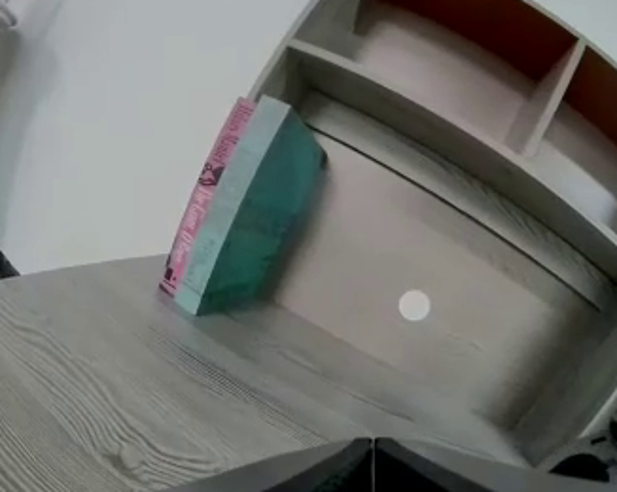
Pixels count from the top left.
In this image, the depth of the spot at pixel (496, 388) is roughly 15in.
Measured in 3D, the distance from the green book near (248, 212) to the spot at pixel (496, 388) is 19in.
Measured point to point, the spot at pixel (591, 298) and the spot at pixel (286, 404) are 20in apart.
